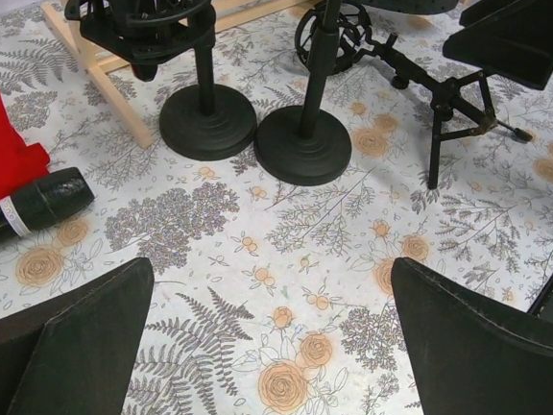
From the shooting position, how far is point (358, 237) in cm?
41.3

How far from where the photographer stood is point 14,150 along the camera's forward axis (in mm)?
389

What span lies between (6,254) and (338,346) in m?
0.306

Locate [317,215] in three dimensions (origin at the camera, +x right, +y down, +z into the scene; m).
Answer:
(0.042, 0.008, 0.423)

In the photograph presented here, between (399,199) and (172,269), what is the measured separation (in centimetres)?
24.7

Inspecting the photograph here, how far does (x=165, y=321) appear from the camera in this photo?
34.9 centimetres

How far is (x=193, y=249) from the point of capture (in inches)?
15.31

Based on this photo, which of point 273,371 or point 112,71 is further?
point 112,71

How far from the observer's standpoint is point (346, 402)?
0.327 m

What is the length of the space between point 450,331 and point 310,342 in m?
0.266

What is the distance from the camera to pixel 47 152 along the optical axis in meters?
0.434

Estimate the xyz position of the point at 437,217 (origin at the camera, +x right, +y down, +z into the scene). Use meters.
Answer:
(0.170, 0.011, 0.435)

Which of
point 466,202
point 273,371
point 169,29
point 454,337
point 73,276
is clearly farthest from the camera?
point 466,202

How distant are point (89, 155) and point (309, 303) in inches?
10.88

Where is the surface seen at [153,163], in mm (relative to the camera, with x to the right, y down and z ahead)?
(-131, -46, 439)

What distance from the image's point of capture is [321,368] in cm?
34.0

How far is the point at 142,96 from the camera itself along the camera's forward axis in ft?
1.617

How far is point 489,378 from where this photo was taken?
8.2 centimetres

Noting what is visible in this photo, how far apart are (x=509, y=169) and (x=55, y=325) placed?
51.6 centimetres

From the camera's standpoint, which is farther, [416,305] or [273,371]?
[273,371]

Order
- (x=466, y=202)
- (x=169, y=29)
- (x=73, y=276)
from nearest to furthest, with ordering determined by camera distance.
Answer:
(x=169, y=29) → (x=73, y=276) → (x=466, y=202)

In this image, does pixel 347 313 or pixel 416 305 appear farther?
pixel 347 313

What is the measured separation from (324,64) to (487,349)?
32.4cm
